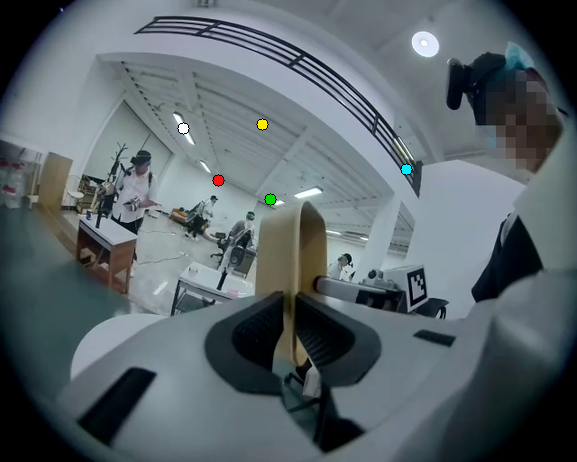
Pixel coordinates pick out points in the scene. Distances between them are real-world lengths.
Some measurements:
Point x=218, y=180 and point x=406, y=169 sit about 5.4m from each other.
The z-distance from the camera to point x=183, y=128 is 2.0m.
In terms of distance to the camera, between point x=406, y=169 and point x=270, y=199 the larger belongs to point x=270, y=199.
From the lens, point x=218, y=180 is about 4.4m away.
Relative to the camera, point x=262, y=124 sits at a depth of 1.9m.
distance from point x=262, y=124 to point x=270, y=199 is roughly 3.0m
